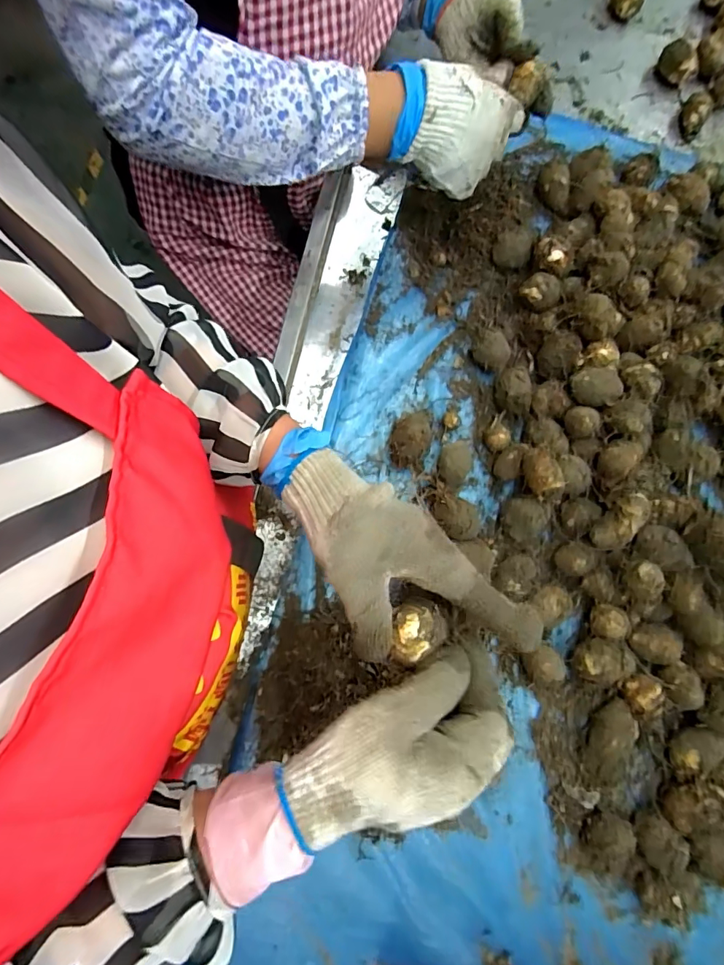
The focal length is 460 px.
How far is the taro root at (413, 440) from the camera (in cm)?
48.1
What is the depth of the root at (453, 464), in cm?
48.7
